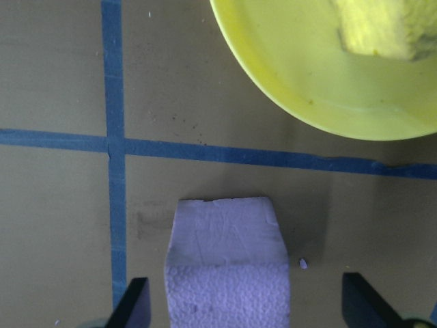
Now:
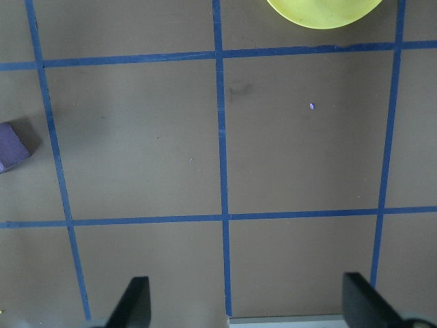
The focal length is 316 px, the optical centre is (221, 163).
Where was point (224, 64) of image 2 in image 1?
[127, 167]
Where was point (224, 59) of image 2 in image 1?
[127, 157]
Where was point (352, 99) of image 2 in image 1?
[384, 261]
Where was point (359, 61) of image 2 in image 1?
[415, 198]
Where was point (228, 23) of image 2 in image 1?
[140, 83]
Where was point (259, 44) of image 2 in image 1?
[208, 136]
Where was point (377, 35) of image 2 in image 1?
out of view
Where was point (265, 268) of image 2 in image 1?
out of view
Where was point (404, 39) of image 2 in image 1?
out of view
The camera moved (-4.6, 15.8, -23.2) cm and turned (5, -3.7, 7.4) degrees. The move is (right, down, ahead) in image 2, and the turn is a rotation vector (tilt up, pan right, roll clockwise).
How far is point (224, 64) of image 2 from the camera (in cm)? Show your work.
Same point in image 1: (127, 167)
Lens distortion: small
With the camera's turn undone = (127, 167) rotated by (-5, 3.7, -7.4) degrees = (151, 205)
Shift in y = 205 - 64 = 141 px
Pixels from centre = 205 - 163 = 42 px
Depth = (focal length · move down - pixels from centre · move ahead) / shift = (316 · 15.8 - 42 · (-23.2)) / 141 = (4992.8 - (-974.4)) / 141 = 5967.2 / 141 = 42.3 cm
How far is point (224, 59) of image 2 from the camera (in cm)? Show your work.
Same point in image 1: (127, 157)
Lens distortion: small
With the camera's turn undone = (127, 157) rotated by (-5, 3.7, -7.4) degrees = (150, 195)
Shift in y = 195 - 59 = 136 px
Pixels from centre = 195 - 163 = 32 px
Depth = (focal length · move down - pixels from centre · move ahead) / shift = (316 · 15.8 - 32 · (-23.2)) / 136 = (4992.8 - (-742.4)) / 136 = 5735.2 / 136 = 42.2 cm
